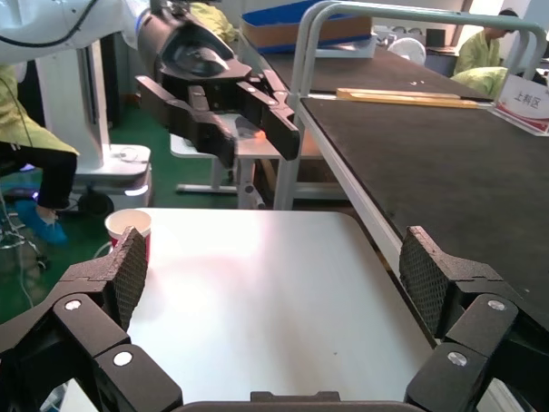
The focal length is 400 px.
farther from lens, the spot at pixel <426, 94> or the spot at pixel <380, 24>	spot at pixel <380, 24>
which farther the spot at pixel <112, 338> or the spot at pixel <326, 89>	spot at pixel <326, 89>
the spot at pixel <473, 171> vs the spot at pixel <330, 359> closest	spot at pixel <330, 359>
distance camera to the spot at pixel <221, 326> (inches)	26
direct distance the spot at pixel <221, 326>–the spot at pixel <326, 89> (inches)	32
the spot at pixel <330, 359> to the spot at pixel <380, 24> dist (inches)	163
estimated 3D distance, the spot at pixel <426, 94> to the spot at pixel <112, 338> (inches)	49
